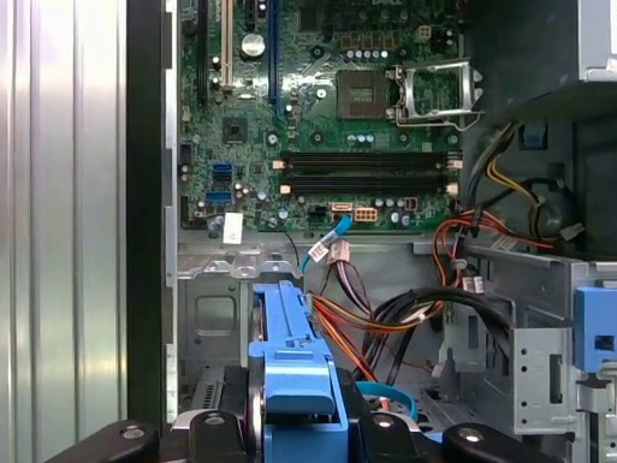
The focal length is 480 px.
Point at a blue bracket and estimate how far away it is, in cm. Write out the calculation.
Position in the image: (606, 330)
Opposite edges: (606, 289), (606, 360)
Span in the image = 360 - 289 = 71 px
True span: about 3.9 cm
Distance from the camera = focal length * true span / span in the image = 480 * 3.9 / 71 = 26.4 cm
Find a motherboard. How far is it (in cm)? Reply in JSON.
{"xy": [325, 77], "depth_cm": 41.5}
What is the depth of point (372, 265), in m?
0.425
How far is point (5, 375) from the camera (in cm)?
43.0
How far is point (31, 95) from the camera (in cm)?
43.2
